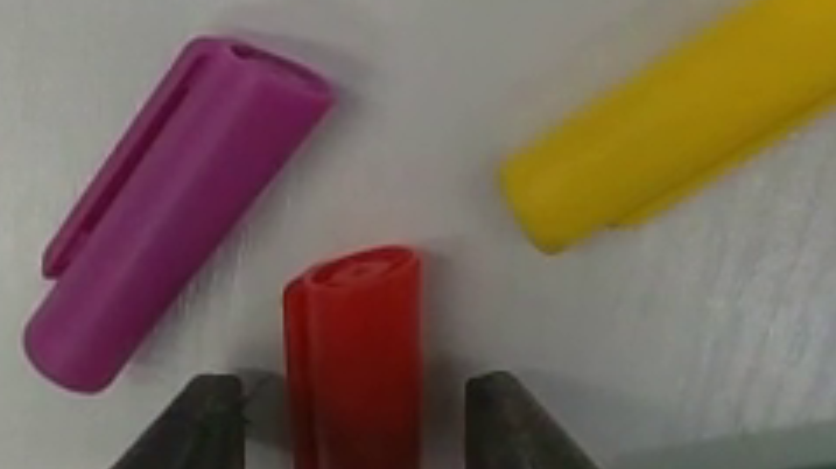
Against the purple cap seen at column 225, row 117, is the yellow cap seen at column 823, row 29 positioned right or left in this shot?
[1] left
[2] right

[2]

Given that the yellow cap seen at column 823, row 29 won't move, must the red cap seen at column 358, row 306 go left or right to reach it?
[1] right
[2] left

[1]

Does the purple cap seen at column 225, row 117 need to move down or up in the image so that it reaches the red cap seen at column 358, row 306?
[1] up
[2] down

[2]

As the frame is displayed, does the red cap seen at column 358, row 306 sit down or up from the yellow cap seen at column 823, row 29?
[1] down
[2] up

[1]

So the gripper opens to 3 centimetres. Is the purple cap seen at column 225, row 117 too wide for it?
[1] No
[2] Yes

[1]

